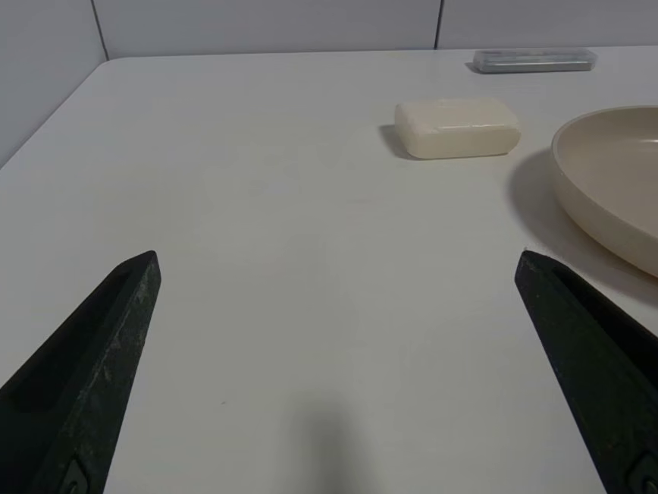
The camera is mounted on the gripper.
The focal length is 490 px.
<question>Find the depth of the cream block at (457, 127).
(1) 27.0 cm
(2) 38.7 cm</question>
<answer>2</answer>
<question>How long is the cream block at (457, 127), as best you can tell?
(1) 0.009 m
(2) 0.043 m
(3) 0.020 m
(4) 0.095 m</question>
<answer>4</answer>
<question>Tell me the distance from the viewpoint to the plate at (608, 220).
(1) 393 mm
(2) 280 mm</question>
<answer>2</answer>
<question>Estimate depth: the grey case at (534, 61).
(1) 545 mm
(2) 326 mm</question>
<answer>1</answer>
